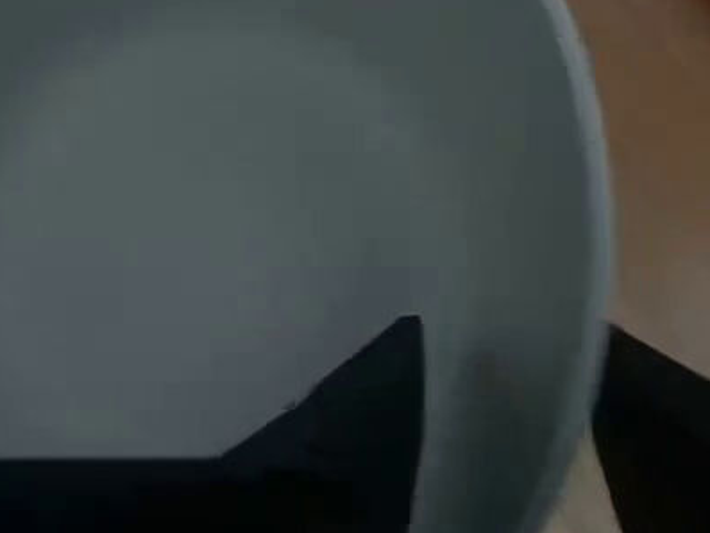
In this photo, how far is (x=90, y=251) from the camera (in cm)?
15.6

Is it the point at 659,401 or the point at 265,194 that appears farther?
the point at 265,194

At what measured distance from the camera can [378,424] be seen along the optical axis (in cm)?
7.0

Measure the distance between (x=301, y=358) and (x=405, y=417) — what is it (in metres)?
0.07

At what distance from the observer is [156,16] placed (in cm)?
14.9

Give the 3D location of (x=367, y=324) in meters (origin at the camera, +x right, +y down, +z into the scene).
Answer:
(0.003, 0.014, 0.141)

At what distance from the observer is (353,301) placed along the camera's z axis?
0.14 m

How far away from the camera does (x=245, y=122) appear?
0.15 meters

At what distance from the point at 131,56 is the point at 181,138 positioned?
2.4cm

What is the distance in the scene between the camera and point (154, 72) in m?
0.15

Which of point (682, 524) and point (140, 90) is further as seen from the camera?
point (140, 90)

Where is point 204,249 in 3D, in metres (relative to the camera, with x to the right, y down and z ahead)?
(-0.036, -0.004, 0.151)

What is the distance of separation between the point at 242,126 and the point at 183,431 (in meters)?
0.08

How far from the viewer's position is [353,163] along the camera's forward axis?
0.14 metres

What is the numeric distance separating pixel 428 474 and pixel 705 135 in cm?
10.7

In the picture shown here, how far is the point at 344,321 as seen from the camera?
143 millimetres

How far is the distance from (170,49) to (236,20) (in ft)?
0.06

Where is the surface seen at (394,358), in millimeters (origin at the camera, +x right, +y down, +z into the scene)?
(6, 14, 87)

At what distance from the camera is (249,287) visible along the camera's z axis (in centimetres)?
14.8

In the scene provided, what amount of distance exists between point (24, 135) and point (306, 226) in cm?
7.4

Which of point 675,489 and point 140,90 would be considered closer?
point 675,489
